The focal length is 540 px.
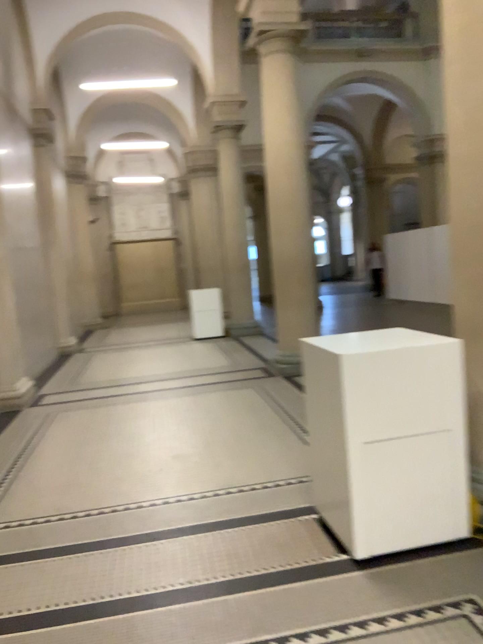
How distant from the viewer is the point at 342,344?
2607 mm

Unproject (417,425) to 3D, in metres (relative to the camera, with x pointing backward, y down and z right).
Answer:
(-2.53, 0.49, 0.82)

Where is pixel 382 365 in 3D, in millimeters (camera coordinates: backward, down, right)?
(-2451, 202, 633)

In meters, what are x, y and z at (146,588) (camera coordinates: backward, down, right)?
(-2.46, 1.22, -0.44)

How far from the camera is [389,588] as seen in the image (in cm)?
232

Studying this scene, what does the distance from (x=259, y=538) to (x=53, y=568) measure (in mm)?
1045

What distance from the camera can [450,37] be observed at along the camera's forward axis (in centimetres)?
271

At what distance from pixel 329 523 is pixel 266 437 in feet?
5.44

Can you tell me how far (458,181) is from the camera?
2.76 metres

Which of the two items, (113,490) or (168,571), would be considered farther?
(113,490)

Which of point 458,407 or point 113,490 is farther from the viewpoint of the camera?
point 113,490

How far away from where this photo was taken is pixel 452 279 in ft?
9.48

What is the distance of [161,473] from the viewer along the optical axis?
3846mm

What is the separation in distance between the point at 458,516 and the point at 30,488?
2793 mm

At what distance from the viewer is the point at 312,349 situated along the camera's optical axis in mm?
2730

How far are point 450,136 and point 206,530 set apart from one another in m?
2.45

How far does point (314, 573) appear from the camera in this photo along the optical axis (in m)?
2.46

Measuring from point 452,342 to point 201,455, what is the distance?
226 centimetres

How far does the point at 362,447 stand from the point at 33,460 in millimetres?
2934

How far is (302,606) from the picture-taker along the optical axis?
2.25 meters
